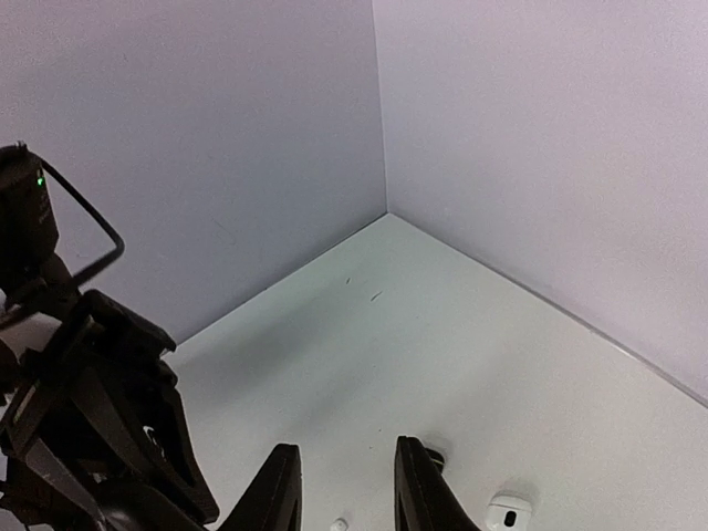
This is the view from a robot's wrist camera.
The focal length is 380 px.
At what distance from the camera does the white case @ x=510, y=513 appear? about 335 mm
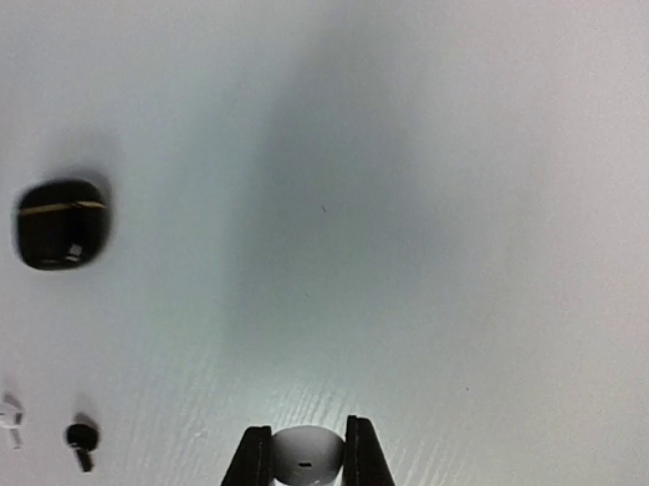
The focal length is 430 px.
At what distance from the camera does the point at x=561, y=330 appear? about 191 mm
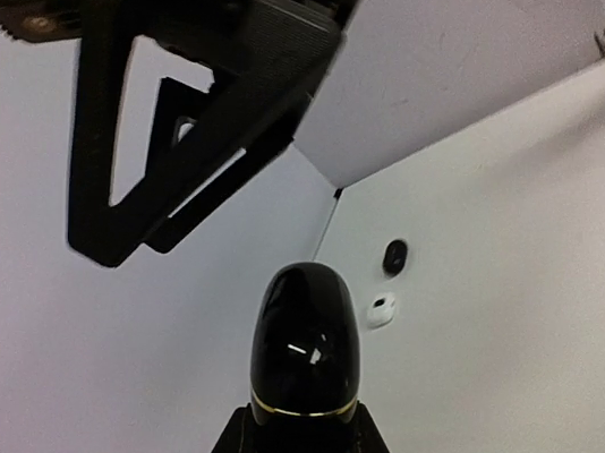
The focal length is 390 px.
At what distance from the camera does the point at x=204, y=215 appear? about 170 mm
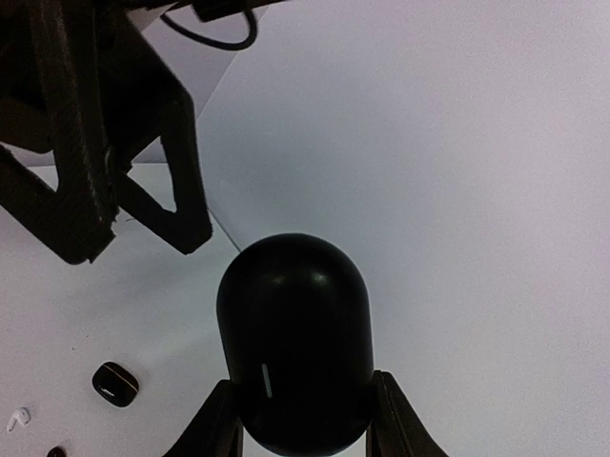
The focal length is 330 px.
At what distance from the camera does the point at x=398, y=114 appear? about 467 mm
